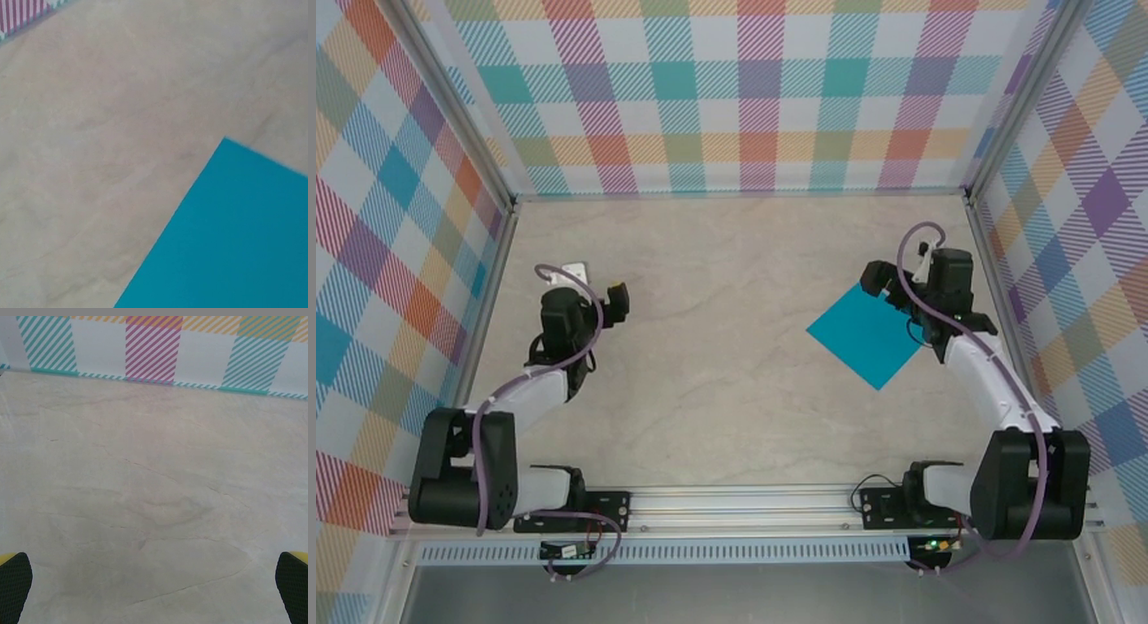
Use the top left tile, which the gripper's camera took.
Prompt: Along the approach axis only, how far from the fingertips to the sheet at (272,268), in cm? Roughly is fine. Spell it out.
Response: Eleven centimetres.

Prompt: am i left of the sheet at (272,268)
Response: Yes.

